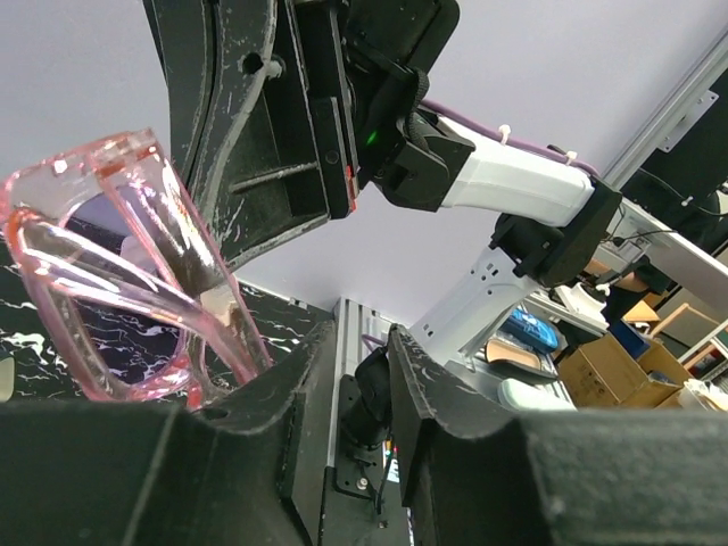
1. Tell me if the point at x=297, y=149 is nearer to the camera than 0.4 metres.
yes
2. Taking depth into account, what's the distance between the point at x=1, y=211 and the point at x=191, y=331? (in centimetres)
~4.3 centimetres
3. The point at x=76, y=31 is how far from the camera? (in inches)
~25.4 inches
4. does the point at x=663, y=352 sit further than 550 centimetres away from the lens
no
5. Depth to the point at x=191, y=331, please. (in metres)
~0.104 metres
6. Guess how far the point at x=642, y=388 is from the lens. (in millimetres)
~2305 millimetres
